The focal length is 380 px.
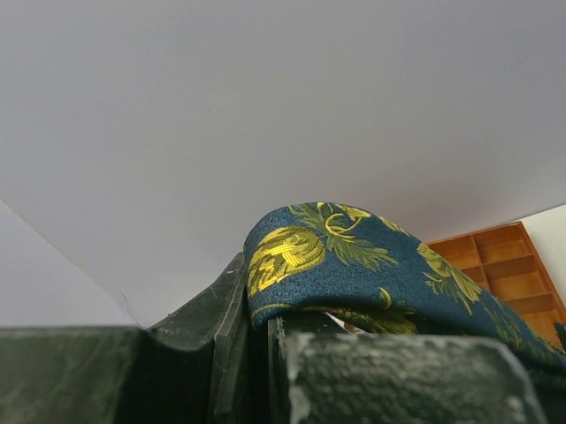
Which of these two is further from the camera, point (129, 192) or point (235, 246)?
point (235, 246)

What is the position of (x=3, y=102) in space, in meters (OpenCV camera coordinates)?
(-0.484, -0.189, 0.647)

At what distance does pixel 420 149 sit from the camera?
0.698m

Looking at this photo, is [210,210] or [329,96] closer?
[329,96]

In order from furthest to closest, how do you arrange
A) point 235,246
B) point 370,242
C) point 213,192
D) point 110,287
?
point 110,287, point 235,246, point 213,192, point 370,242

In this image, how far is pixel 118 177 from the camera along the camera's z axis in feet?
2.448

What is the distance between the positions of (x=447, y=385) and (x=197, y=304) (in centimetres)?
7.0

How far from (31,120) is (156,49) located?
0.904 ft

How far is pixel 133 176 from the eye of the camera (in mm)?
746

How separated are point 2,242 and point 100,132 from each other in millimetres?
323

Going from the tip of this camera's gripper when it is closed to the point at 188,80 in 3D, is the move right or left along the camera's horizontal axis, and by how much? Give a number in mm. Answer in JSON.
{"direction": "left", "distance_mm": 147}

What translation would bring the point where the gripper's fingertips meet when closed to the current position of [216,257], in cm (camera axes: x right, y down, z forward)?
(-14.5, 8.6, 72.4)

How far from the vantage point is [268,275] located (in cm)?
8.7

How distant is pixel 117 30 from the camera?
57.6 centimetres

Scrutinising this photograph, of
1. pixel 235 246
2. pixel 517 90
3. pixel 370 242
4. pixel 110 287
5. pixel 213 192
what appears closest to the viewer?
pixel 370 242

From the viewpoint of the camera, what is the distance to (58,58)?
60.1cm

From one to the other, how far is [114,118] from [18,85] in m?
0.159

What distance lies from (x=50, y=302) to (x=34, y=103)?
422mm

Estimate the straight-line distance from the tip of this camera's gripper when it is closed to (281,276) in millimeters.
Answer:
65

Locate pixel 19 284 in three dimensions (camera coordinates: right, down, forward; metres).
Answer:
(-0.537, 0.148, 0.758)

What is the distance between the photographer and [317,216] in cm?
9.6

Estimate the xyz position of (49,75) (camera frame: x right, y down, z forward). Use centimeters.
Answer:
(-38.3, -22.5, 61.9)

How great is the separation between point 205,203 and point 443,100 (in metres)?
0.480

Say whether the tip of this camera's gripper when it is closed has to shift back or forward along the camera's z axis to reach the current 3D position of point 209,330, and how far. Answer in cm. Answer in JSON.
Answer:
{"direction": "back", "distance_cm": 7.5}

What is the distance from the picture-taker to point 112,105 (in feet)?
2.143

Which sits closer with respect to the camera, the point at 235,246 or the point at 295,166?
the point at 295,166

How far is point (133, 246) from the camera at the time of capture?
2.818 ft
